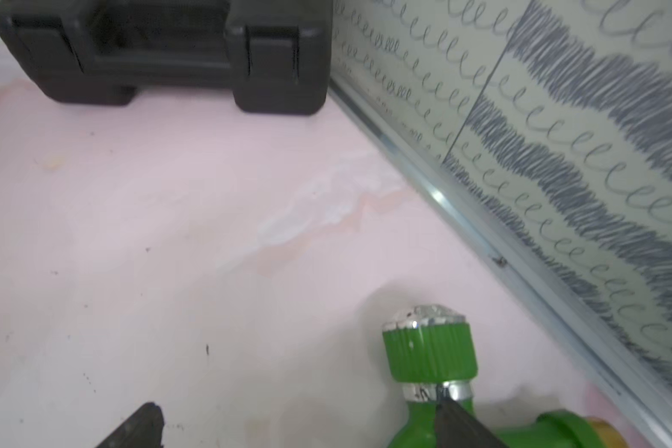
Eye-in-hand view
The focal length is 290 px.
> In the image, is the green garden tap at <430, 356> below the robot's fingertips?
No.
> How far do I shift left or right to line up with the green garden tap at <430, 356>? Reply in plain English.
The side-to-side move that centers the gripper on the green garden tap at <430, 356> is 58 mm right.
